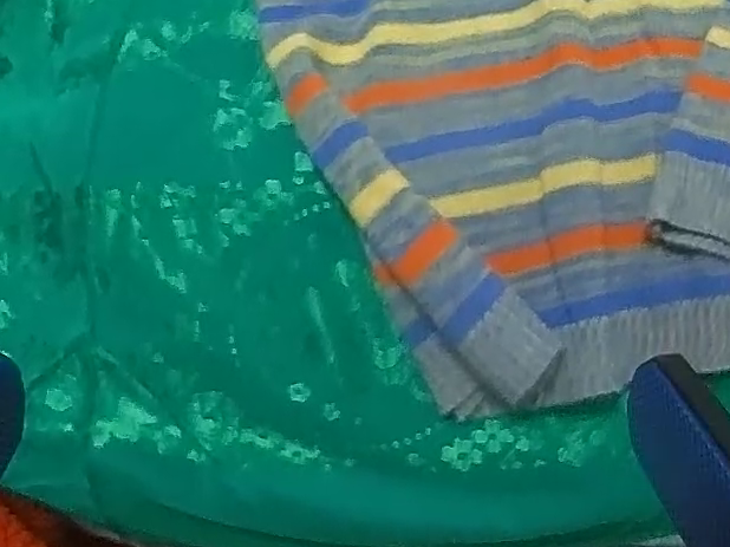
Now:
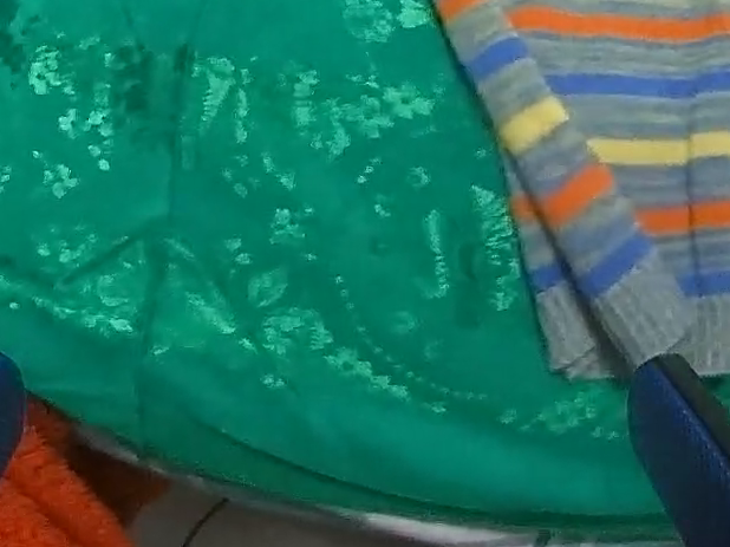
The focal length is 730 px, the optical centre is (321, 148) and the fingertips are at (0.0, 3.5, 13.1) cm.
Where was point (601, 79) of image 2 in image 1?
[448, 137]
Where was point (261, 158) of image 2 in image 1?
[156, 270]
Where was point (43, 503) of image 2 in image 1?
out of view
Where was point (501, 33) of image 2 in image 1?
[339, 119]
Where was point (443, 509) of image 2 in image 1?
out of view
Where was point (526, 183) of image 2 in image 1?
[377, 252]
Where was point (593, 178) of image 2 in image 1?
[436, 237]
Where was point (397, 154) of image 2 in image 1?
[270, 245]
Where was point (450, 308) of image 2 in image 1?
[339, 374]
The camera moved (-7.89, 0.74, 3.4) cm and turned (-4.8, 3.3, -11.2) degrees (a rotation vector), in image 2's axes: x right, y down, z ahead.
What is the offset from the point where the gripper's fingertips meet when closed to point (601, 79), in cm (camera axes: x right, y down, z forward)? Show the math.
In image 1: (448, 137)
Lens distortion: too large to triangulate
Depth by eye: about 30.2 cm
Right of the camera: about 12.3 cm
Down from the camera: about -3.0 cm
From the fingertips = (right, down, depth) - fingertips = (12.3, -3.0, 30.2) - (0.0, 3.5, 13.1) = (12.3, -6.5, 17.1) cm
Would closing now pinch that exact spot? no
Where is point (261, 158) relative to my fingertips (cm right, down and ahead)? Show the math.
In image 1: (156, 270)
Lens distortion: small
With the camera's turn undone = (156, 270) rotated by (4.8, -3.3, 11.2) degrees = (98, 171)
Parallax in x = 98 - 261 = -163 px
Pixels from centre = 98 - 321 = -223 px
Depth = (focal length * move right - pixels from centre * move ahead) / parallax = (730 * (-7.89) - (-223) * 3.4) / (-163) = (-5759.7 - (-758.2)) / (-163) = -5001.5 / (-163) = 30.7 cm
Right of the camera = (x - centre x) * depth / focal length = (261 - 321) * 30.7 / 730 = -2.5 cm
Down from the camera = (y - centre y) * depth / focal length = (158 - 148) * 30.7 / 730 = 0.4 cm
From the fingertips = (right, down, depth) - fingertips = (-2.5, 0.4, 30.7) - (0.0, 3.5, 13.1) = (-2.5, -3.1, 17.6) cm
Would closing now pinch that exact spot? no
